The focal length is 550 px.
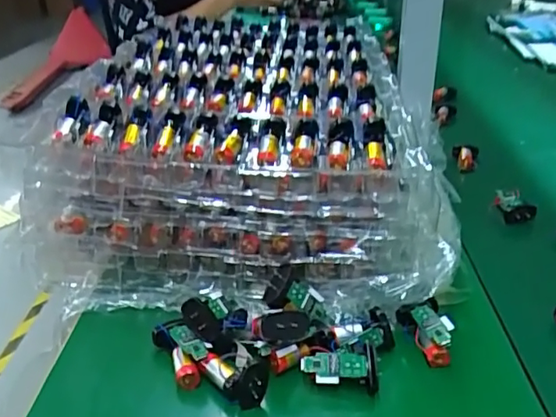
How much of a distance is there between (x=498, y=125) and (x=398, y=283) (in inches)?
20.54

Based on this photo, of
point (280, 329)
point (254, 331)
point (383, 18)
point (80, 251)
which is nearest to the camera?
point (280, 329)

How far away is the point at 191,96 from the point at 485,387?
1.210 feet

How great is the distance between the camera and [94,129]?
44.3 cm

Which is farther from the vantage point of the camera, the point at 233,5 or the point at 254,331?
the point at 233,5

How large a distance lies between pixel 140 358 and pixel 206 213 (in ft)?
0.459

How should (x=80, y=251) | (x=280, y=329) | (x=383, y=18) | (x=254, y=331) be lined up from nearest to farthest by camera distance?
(x=280, y=329) → (x=254, y=331) → (x=80, y=251) → (x=383, y=18)

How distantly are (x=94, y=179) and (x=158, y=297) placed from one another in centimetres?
11.3

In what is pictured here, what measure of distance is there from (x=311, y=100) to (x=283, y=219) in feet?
0.543

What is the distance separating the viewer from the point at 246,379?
35.3 cm

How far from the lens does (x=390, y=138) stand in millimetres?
445

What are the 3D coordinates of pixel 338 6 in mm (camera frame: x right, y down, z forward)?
(200, -672, 1892)

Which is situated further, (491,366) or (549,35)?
(549,35)

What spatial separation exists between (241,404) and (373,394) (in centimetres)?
9.0

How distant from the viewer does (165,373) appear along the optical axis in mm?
455

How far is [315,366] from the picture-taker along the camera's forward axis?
14.59 inches

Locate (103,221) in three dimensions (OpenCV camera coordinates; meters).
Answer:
(-0.143, 0.011, 0.447)

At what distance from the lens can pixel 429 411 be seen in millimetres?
463

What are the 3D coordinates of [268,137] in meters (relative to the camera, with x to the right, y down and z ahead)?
(-0.008, -0.056, 0.442)

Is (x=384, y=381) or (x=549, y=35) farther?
(x=549, y=35)

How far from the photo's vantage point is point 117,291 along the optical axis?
1.492 ft

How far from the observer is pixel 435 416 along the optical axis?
46.2 centimetres

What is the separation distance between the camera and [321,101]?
53.7 centimetres
